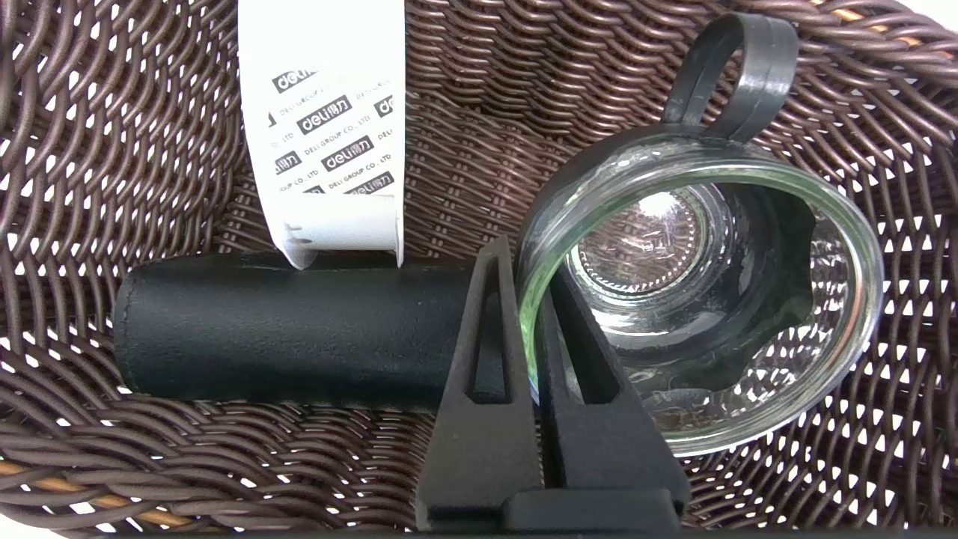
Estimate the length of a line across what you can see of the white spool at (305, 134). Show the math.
Actual span ≈ 3.7 cm
Edges: (246, 134), (404, 134)
Span in the image = 404 - 246 = 158 px
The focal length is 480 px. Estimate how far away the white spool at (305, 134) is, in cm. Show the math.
Depth = focal length × actual span / span in the image = 480 × 3.7 / 158 = 11.2 cm
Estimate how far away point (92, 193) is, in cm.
14.7
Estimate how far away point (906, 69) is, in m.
0.150
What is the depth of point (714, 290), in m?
0.172
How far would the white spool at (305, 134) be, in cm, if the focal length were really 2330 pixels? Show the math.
Depth = focal length × actual span / span in the image = 2330 × 3.7 / 158 = 54.6 cm
